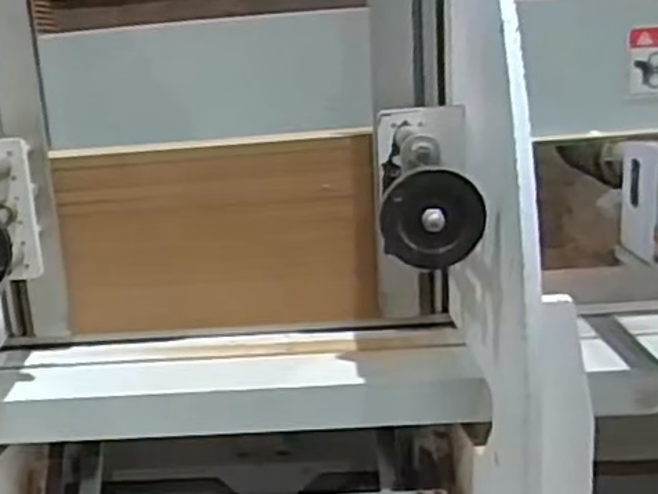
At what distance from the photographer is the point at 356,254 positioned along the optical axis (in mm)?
878

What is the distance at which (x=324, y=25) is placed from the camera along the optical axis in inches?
36.98

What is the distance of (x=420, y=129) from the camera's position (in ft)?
2.445

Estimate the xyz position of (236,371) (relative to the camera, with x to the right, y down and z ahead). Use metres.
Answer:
(-0.091, 0.122, 0.836)

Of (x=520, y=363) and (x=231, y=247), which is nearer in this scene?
(x=520, y=363)

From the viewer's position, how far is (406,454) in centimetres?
95.8

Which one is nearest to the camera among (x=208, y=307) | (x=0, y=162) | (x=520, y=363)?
(x=520, y=363)

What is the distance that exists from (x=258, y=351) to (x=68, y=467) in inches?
10.53

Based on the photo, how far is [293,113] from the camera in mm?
985

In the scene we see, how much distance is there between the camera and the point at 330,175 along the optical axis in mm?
858

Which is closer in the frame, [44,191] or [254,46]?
[44,191]

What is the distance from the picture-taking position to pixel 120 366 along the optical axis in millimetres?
857

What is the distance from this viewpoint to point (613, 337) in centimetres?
86.3

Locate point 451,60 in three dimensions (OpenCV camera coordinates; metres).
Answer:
(0.108, -0.167, 0.780)

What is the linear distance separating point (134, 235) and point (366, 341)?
0.259 metres

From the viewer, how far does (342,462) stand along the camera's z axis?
1.074 meters

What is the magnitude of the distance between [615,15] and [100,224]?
1.974 feet

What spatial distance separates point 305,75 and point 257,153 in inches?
6.13

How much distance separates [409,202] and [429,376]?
0.202 meters

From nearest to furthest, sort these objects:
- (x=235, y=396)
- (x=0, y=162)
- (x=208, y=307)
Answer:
(x=0, y=162)
(x=235, y=396)
(x=208, y=307)

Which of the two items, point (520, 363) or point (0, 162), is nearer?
point (520, 363)

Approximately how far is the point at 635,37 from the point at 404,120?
0.366 metres

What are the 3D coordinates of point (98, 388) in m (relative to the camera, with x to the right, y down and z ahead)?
(-0.222, 0.137, 0.806)
